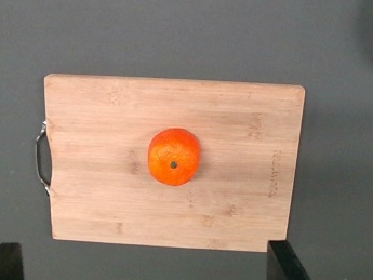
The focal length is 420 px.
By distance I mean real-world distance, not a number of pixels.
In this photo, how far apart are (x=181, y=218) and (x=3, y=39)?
1.097 feet

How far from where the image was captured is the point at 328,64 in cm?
52.6

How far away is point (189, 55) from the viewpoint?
0.524 m

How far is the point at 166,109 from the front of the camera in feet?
1.755

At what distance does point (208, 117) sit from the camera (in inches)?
21.16

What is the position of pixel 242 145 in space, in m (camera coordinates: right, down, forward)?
(0.072, 0.006, 0.549)

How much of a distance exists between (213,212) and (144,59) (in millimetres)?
227

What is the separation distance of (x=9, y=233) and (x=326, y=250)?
0.459 meters

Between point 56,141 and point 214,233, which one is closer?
point 56,141

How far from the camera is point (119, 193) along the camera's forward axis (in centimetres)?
57.7

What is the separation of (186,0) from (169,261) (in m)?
0.370

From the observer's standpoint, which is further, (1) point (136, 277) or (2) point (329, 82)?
(1) point (136, 277)

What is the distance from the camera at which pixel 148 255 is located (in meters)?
0.621

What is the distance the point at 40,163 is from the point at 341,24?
1.420ft

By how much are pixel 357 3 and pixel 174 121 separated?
26.6cm

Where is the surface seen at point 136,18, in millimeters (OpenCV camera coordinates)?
(-62, -150, 509)

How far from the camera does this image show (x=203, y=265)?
0.626 metres

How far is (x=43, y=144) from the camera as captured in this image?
1.850 ft

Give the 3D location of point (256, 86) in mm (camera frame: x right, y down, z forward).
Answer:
(87, -67, 525)

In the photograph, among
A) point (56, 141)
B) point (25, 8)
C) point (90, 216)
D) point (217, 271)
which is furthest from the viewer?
point (217, 271)

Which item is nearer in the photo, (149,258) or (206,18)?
(206,18)

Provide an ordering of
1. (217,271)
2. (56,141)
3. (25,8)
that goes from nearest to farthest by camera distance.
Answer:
(25,8) < (56,141) < (217,271)

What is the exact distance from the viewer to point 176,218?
0.588m
